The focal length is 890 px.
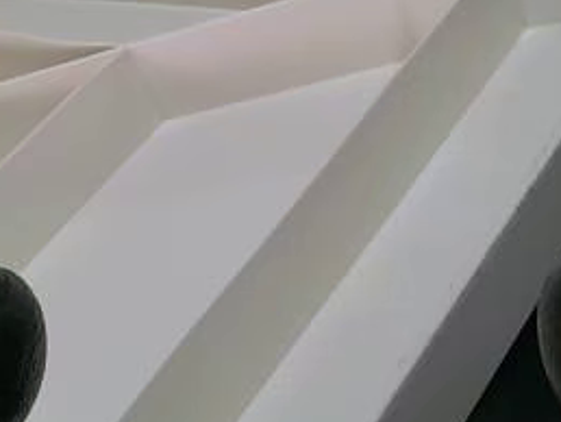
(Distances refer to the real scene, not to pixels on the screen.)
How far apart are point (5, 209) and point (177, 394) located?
9.1cm

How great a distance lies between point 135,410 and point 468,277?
0.053m

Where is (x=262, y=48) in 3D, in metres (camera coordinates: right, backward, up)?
(-0.005, -0.214, 0.038)

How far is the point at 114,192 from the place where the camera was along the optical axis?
0.736 ft

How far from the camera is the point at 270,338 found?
0.154m

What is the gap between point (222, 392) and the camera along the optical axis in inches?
5.79

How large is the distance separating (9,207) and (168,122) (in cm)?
4.9

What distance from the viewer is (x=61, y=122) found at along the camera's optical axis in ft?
0.699

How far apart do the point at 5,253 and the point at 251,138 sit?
6.6 cm

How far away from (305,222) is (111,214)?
77mm

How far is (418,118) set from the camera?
175mm

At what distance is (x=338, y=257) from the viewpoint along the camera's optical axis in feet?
0.538

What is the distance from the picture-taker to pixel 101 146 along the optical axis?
22.3 cm

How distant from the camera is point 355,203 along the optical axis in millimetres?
165

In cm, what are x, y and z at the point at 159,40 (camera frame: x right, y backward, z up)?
(-3.0, -21.7, 4.1)

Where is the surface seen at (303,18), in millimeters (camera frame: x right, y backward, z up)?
(5, -206, 44)

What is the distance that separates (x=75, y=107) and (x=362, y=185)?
0.083m

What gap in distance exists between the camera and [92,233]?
0.215m
